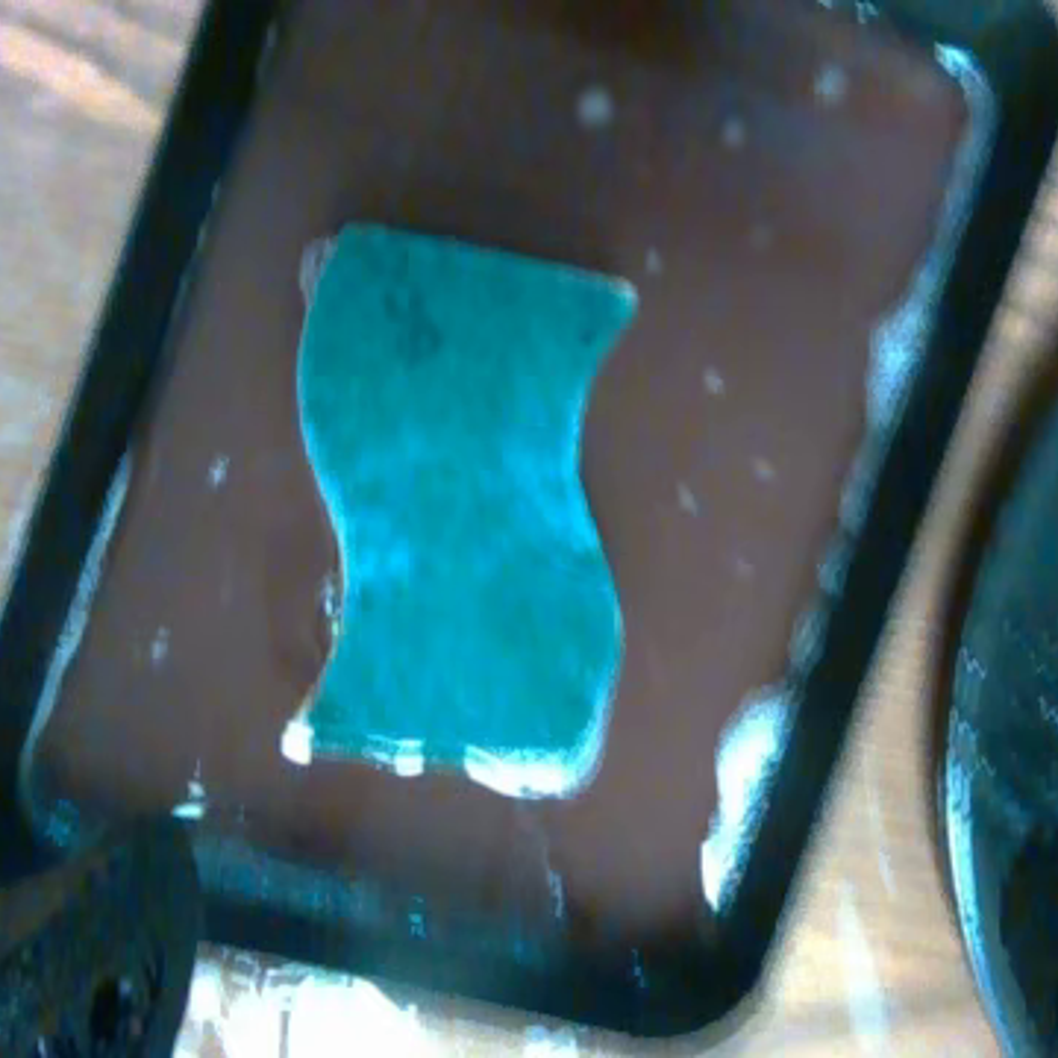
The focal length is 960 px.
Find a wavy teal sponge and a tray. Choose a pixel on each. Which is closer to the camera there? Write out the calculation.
Wavy teal sponge: at (462, 333), depth ≈ 21.3 cm
Tray: at (650, 988), depth ≈ 25.3 cm
Comparison: 21.3 < 25.3
Answer: wavy teal sponge
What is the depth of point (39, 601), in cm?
20.7
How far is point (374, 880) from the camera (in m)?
0.240
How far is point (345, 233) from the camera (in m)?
0.208
